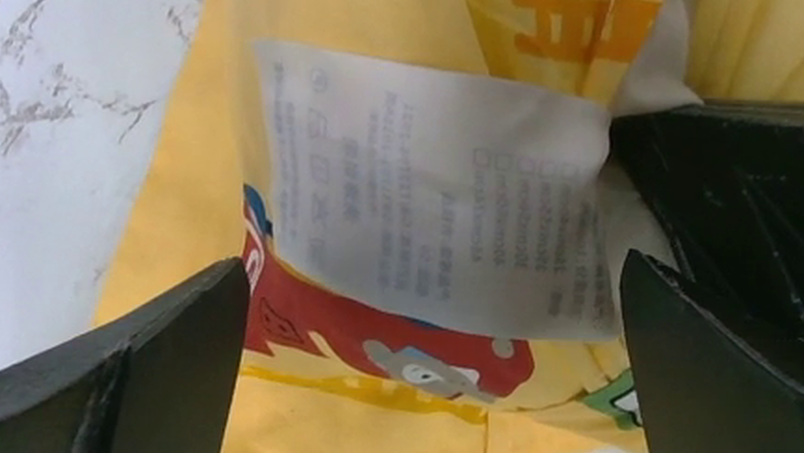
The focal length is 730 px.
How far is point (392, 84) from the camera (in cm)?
14.2
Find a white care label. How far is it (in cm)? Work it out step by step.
Location: (435, 199)
Edge pixels: (271, 169), (599, 225)
Size in pixels = √((599 − 271)² + (225 − 169)²) = 333 px
True size ≈ 7.1 cm
Distance from the camera = focal length × true size ÷ size in pixels = 730 × 7.1 ÷ 333 = 15.6 cm
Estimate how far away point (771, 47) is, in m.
0.16
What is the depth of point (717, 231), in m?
0.15
